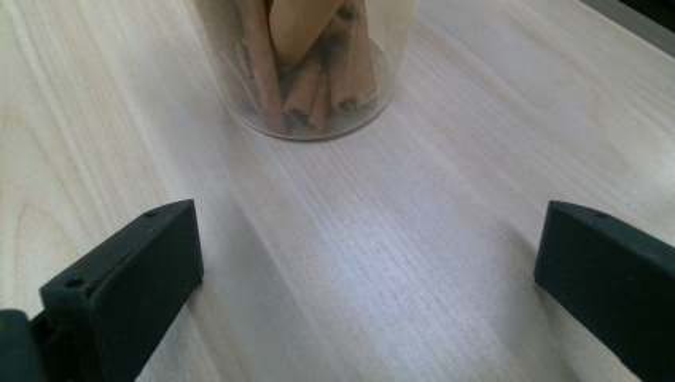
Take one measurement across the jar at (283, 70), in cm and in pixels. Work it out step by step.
Physical span ≈ 5.9 cm
Edges: (214, 70), (397, 70)
Span in pixels = 397 − 214 = 183 px
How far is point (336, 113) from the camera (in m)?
0.109
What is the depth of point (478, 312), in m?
0.091
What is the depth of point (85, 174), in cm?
11.1
